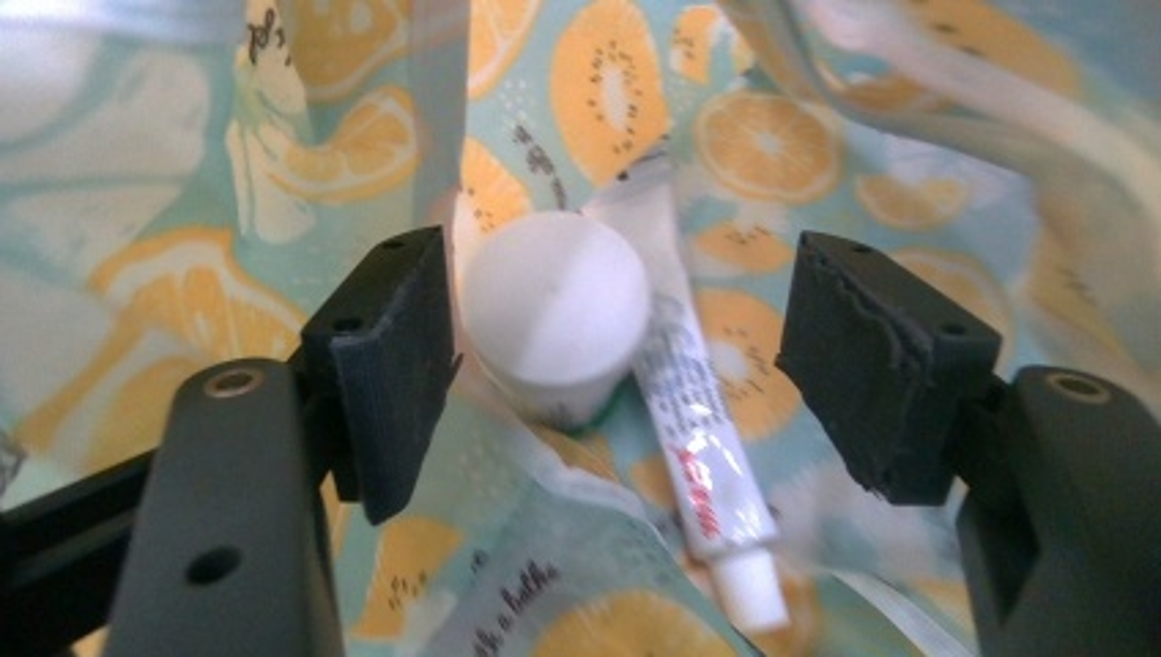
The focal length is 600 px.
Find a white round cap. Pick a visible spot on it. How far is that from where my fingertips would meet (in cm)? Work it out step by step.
Where the fingertips would meet: pixel (606, 302), depth ≈ 10.8 cm
White round cap: pixel (554, 310), depth ≈ 13.9 cm
Forward = object depth − fingertip depth = 13.9 − 10.8 = 3.1 cm
Right of the fingertips ≈ -1.1 cm
Down from the fingertips ≈ 0.0 cm
Total distance = √(forward² + right² + down²) = √(3.1² + (-1.1)² + 0.0²) = 3.3 cm
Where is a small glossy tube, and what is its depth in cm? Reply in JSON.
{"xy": [691, 453], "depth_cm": 15.3}
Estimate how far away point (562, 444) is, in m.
0.157
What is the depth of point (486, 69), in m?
0.218
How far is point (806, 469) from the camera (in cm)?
16.3
